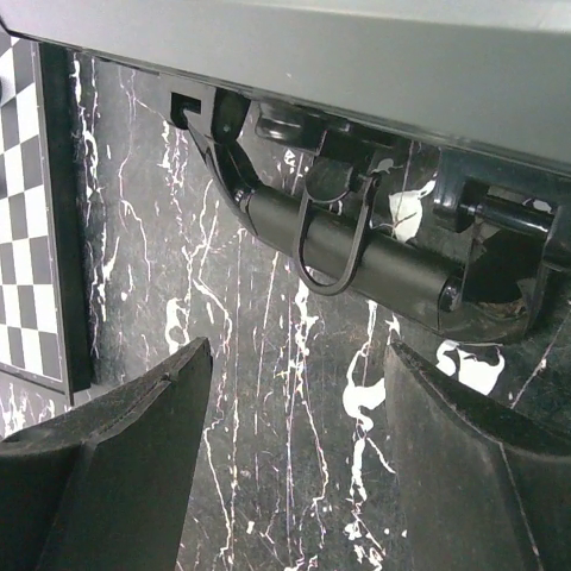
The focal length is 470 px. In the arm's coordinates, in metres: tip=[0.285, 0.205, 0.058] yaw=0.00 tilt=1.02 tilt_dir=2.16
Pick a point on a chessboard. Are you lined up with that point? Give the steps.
Chessboard: pixel (12, 262)
Going straight down, the gripper lands at: (373, 334)
Error right in the image ≈ -0.332 m
Error up in the image ≈ 0.023 m
Image right, in the arm's axes = (cos(yaw), sin(yaw)) = (cos(0.00), sin(0.00)) = (1.000, 0.000)
Image up, in the arm's axes = (-sin(yaw), cos(yaw)) = (0.000, 1.000)
Move = error right · image right + error up · image up = -0.332 · (1.000, 0.000) + 0.023 · (0.000, 1.000) = (-0.332, 0.023) m
New position = tip + move = (0.285, 0.205) + (-0.332, 0.023) = (-0.047, 0.228) m
Length of the move = √((-0.332)² + 0.023²) = 0.333 m
Lined up (within 0.02 m)? 0.333 ≥ 0.02, so no
